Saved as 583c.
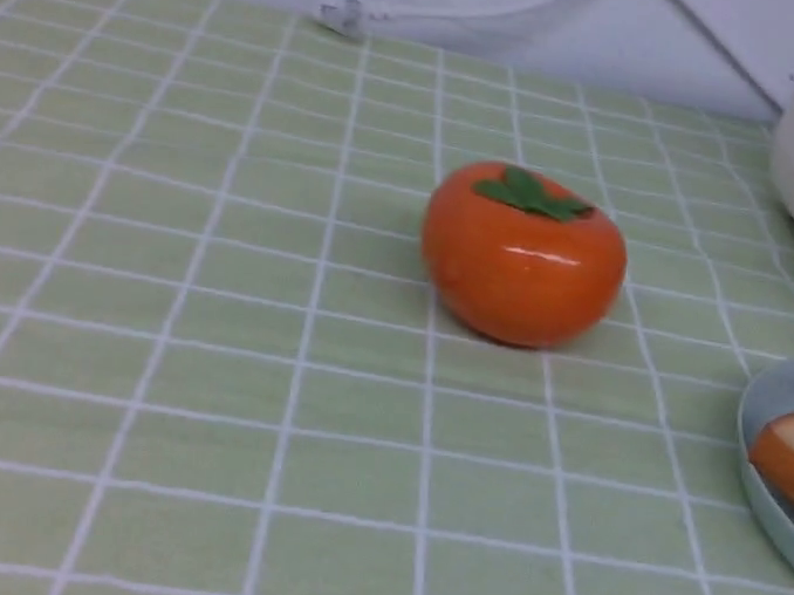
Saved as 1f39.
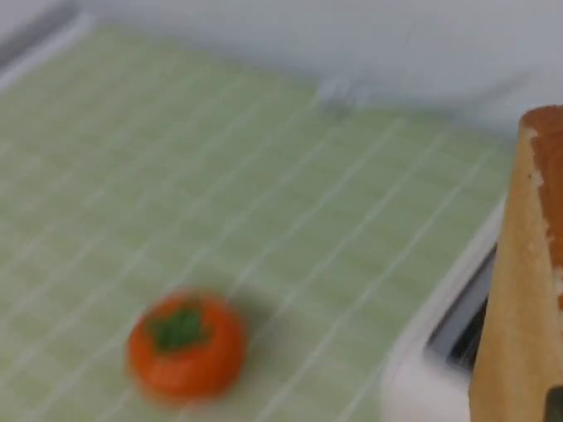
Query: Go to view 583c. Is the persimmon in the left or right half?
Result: right
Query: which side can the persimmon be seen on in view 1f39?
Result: left
